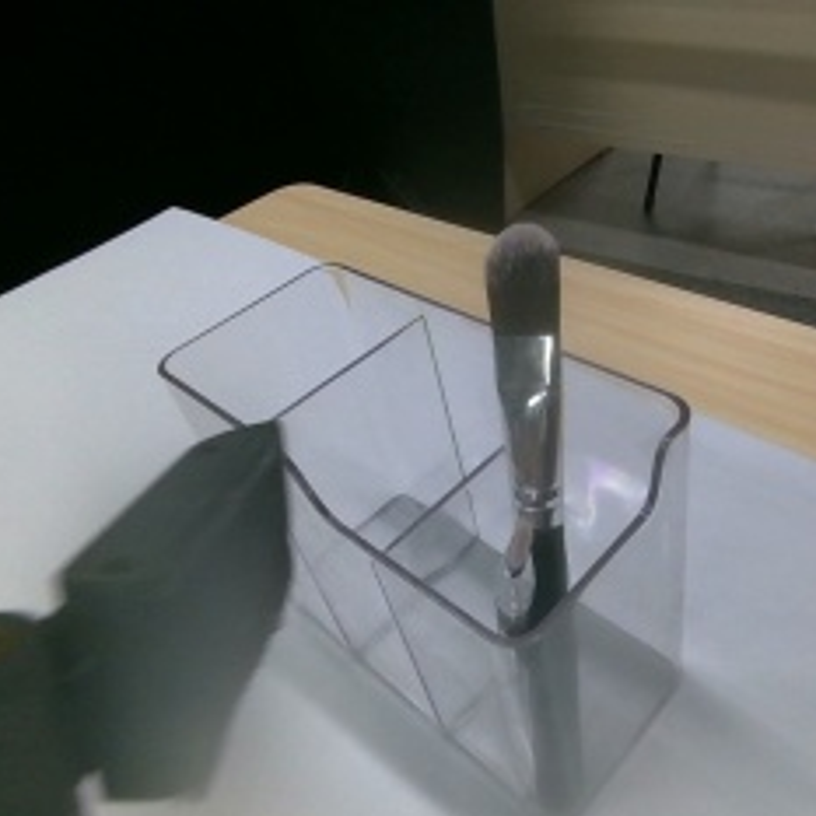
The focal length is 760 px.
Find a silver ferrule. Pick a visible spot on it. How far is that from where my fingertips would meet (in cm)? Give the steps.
Where the fingertips would meet: at (555, 462), depth ~ 11.2 cm
Silver ferrule: at (530, 393), depth ~ 17.5 cm
Ahead = object depth - fingertip depth = 17.5 - 11.2 = 6.3 cm
Right of the fingertips ~ -0.1 cm
Down from the fingertips ~ -1.2 cm
Straight-line distance = sqrt(ahead**2 + right**2 + down**2) = sqrt(6.3**2 + (-0.1)**2 + (-1.2)**2) = 6.4 cm
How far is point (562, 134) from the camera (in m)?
1.561
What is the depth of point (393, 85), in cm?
109.1
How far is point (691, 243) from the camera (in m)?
1.683
